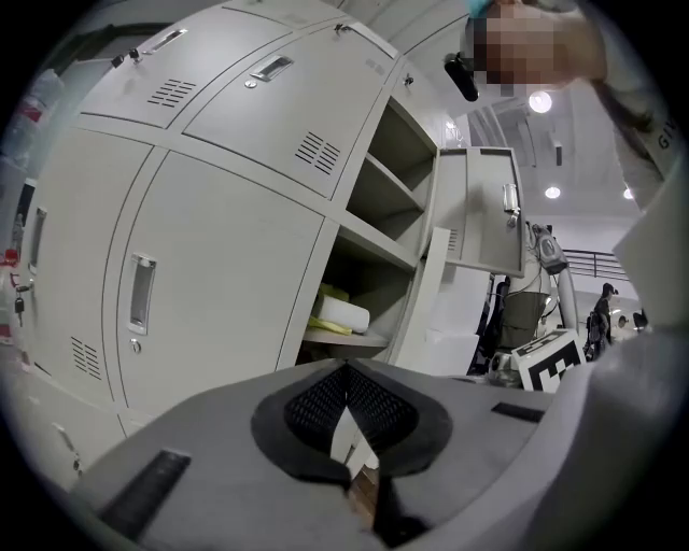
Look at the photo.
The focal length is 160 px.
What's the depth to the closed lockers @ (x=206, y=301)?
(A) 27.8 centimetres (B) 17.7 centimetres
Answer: B
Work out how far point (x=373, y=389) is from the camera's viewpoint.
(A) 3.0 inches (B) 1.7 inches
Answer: A
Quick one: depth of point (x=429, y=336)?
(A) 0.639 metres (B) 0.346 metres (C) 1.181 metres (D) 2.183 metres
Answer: B
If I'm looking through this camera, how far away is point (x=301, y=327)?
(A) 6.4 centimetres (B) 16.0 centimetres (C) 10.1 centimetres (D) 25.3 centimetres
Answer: D
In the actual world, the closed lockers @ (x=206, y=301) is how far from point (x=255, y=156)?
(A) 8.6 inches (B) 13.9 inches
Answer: A
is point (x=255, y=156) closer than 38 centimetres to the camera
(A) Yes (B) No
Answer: A
